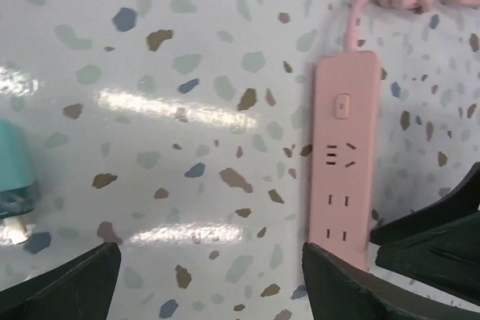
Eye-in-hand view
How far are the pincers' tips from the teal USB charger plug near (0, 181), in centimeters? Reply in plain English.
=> Estimated at 10.0 cm.
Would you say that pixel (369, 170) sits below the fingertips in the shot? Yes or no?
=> No.
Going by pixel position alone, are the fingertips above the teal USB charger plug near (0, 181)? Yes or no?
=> No.
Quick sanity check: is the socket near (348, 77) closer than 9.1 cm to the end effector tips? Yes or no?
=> No.
